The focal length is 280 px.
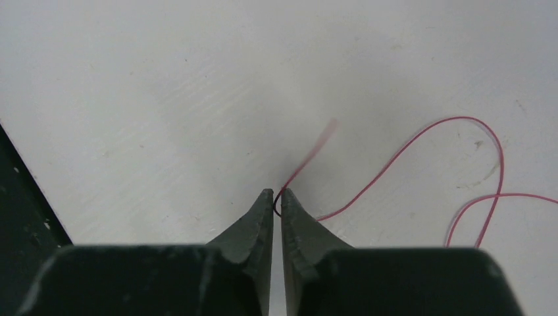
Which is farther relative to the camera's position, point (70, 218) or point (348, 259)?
point (70, 218)

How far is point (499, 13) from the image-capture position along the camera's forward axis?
6.98 inches

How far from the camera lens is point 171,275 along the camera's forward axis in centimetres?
3.1

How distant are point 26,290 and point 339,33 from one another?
0.238 m

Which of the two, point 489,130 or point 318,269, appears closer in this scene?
point 318,269

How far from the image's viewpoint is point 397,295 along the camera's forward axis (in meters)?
0.029

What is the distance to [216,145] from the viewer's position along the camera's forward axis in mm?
168

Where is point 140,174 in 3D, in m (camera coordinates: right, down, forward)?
(-0.082, 0.008, 0.167)

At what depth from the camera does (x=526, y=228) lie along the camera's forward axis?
16.4 cm

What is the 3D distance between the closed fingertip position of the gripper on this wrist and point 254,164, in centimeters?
2.7

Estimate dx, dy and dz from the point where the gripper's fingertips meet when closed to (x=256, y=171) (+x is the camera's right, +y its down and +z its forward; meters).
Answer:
(-0.012, -0.011, 0.018)

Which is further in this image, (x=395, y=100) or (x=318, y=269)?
(x=395, y=100)

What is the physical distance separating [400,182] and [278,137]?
7.6cm

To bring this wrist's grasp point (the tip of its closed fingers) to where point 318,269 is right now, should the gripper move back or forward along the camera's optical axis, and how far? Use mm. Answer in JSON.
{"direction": "back", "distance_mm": 116}

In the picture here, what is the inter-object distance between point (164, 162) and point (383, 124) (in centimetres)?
13.2

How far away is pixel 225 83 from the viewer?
172 millimetres

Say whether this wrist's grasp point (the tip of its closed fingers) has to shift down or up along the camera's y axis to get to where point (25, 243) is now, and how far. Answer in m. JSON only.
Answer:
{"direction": "down", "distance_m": 0.030}

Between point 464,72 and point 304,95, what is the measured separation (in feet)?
0.327

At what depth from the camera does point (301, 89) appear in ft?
0.564

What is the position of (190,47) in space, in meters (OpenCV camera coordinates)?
(-0.055, -0.070, 0.175)

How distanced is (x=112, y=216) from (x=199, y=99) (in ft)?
0.280

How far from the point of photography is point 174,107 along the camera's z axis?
171 mm

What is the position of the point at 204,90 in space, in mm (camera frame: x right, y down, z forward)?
(-46, -42, 172)

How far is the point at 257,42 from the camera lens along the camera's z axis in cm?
17.5

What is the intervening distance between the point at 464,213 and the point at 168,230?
17.2cm
